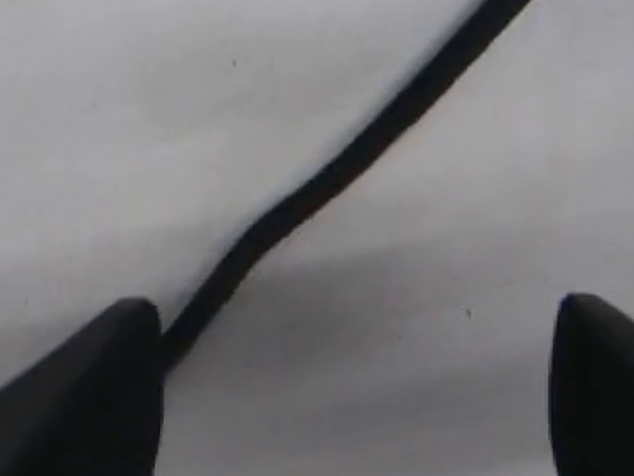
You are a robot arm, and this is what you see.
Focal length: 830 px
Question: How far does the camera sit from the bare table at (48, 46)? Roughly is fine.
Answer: about 17 cm

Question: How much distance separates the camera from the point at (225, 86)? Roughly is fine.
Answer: about 17 cm

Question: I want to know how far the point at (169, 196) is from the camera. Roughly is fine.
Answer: about 18 cm

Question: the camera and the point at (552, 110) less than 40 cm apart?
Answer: yep

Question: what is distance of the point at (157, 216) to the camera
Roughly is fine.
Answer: about 18 cm

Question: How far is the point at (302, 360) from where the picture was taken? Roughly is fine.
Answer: about 19 cm

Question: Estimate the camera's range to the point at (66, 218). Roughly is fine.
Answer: about 18 cm

